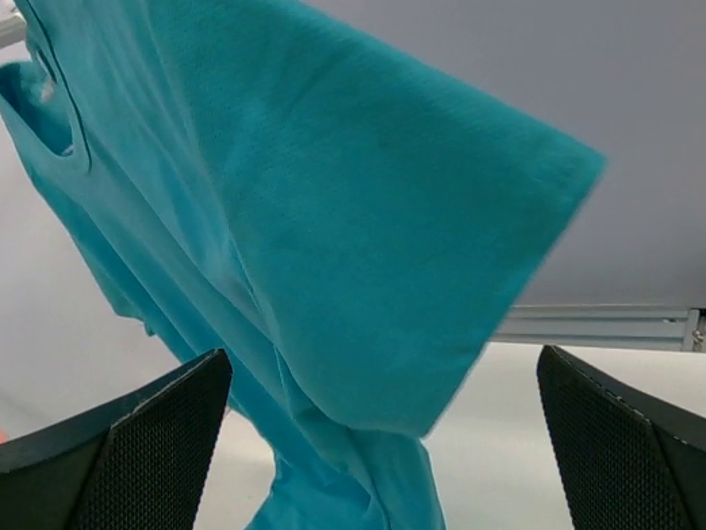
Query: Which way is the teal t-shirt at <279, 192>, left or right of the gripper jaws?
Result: Left
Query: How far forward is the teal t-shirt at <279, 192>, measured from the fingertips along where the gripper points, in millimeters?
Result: About 57 mm
